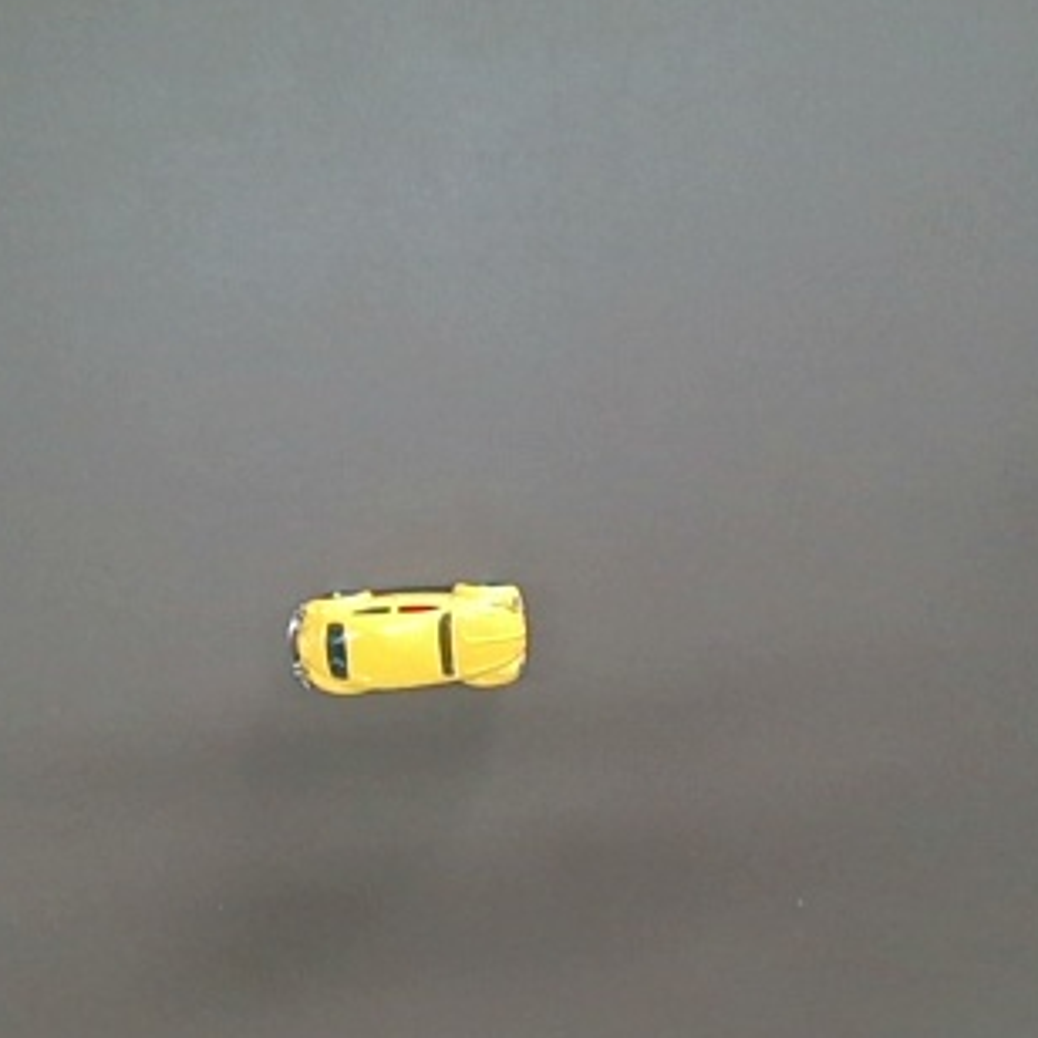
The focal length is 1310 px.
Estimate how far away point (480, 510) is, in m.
0.612
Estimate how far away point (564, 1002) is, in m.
0.667
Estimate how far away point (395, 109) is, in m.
0.572
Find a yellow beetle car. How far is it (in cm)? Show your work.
Pixel: (358, 642)
Edges: (291, 644), (527, 632)
Size in pixels = √((527 - 291)² + (644 - 632)²) = 236 px
True size ≈ 10.8 cm
Depth = focal length · true size / size in pixels = 1310 · 10.8 / 236 = 59.9 cm
